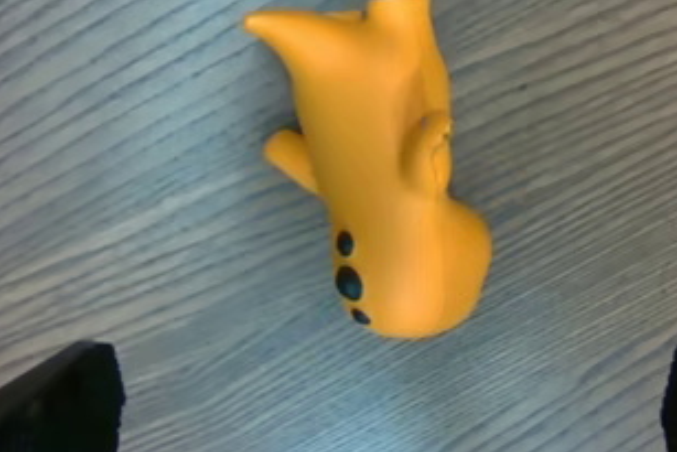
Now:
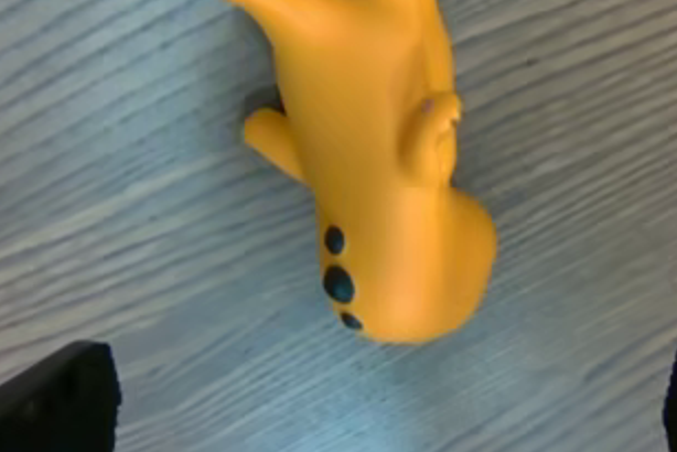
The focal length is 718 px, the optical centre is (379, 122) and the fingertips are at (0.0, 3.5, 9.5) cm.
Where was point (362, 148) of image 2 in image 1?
[368, 162]
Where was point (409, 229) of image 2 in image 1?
[411, 233]
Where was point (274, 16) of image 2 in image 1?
[291, 48]
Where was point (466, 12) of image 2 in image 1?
[463, 42]
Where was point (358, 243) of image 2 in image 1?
[365, 246]
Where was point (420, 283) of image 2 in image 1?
[421, 282]
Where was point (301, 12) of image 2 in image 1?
[314, 44]
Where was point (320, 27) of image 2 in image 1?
[331, 57]
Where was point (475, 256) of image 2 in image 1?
[472, 259]
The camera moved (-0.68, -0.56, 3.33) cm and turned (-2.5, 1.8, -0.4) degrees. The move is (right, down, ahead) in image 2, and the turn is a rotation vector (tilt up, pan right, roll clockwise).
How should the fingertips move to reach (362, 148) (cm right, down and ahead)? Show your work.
In image 1: (368, 162)
Lens distortion: small, but the point shifts too little to triangulate reliably
Depth ~ 23.2 cm
Right of the camera = (x - centre x) * depth / focal length = (362 - 379) * 23.2 / 718 = -0.5 cm
Down from the camera = (y - centre y) * depth / focal length = (148 - 122) * 23.2 / 718 = 0.8 cm
Offset = (right, down, depth) - fingertips = (-0.5, 0.8, 23.2) - (0.0, 3.5, 9.5) = (-0.5, -2.7, 13.7) cm
If I closed now, would that point be between the fingertips? no
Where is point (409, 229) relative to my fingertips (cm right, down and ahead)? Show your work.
In image 1: (411, 233)
Lens distortion: small
Corrected for the turn = (411, 233) rotated by (2.5, -1.8, 0.4) degrees = (388, 201)
Parallax in y = 201 - 229 = -28 px
Pixels from centre = 201 - 122 = 79 px
Depth = (focal length * move down - pixels from centre * move ahead) / parallax = (718 * (-0.56) - 79 * 3.33) / (-28) = (-402.08 - 263.07) / (-28) = -665.15 / (-28) = 23.8 cm
Right of the camera = (x - centre x) * depth / focal length = (409 - 379) * 23.8 / 718 = 1.0 cm
Down from the camera = (y - centre y) * depth / focal length = (229 - 122) * 23.8 / 718 = 3.5 cm
Offset = (right, down, depth) - fingertips = (1.0, 3.5, 23.8) - (0.0, 3.5, 9.5) = (1.0, 0.0, 14.3) cm
If I closed now, would that point be between the fingertips? no
